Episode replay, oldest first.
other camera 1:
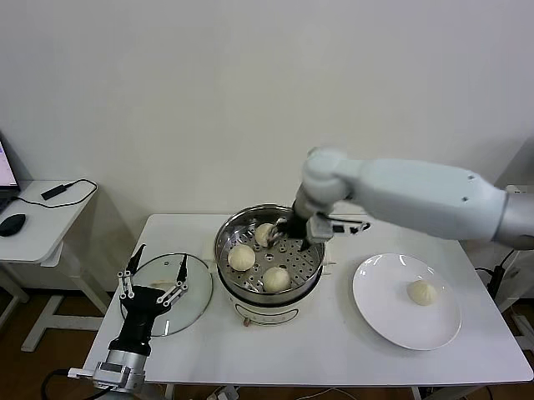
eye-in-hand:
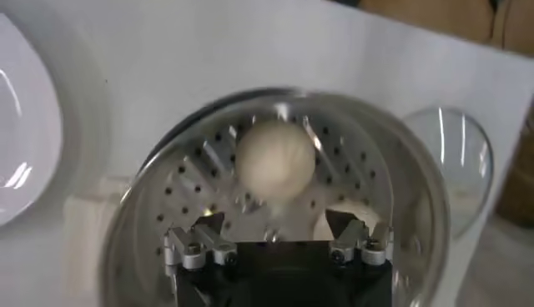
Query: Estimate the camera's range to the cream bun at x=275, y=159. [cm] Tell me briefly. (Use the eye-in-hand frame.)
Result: About 22.7 centimetres.
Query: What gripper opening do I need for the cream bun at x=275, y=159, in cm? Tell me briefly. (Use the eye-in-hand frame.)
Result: Best guess: 7.1 centimetres.
